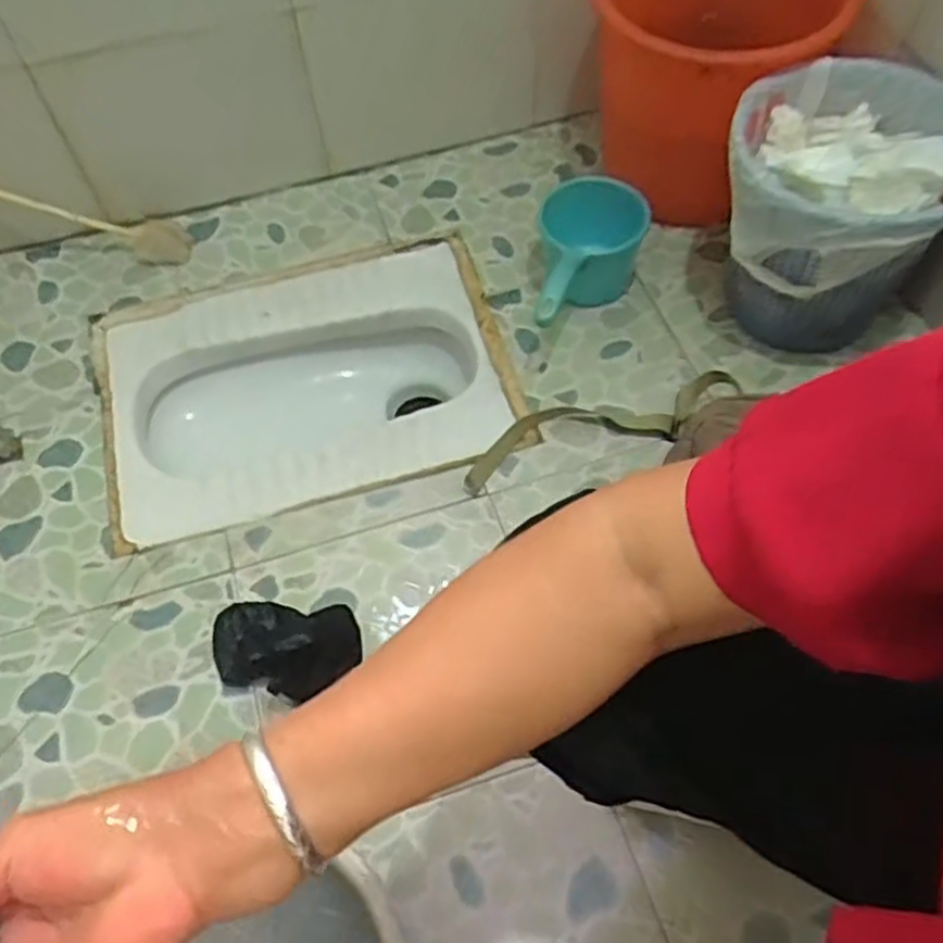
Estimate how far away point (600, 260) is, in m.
0.967
